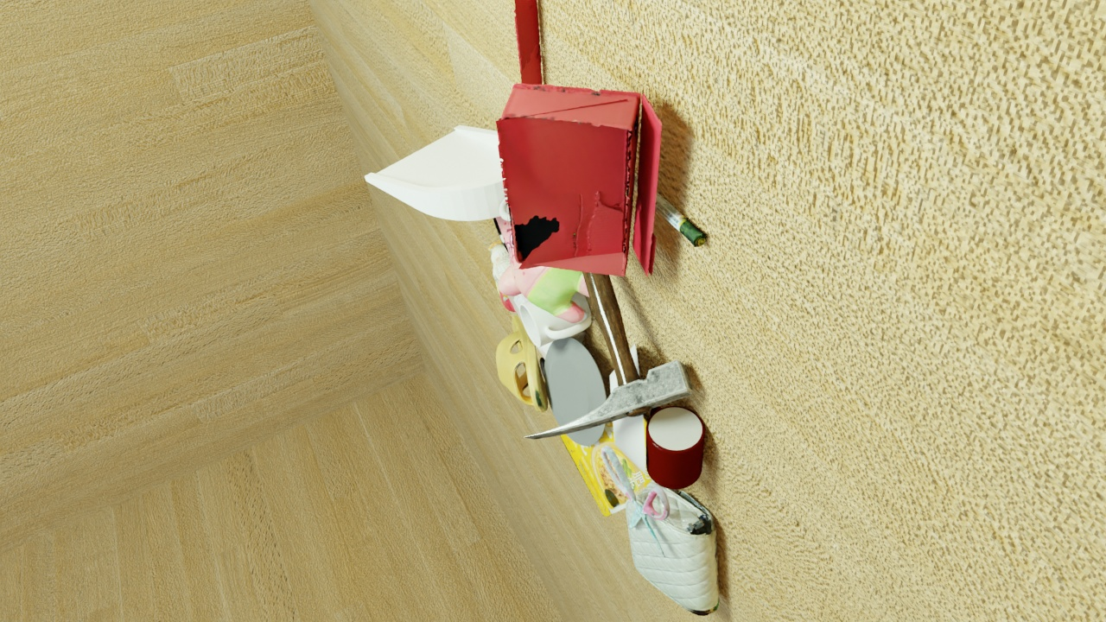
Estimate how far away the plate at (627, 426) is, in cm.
107.5
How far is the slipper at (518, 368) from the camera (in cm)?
141.8
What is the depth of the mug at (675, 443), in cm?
102.6
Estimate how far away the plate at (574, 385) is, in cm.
126.2
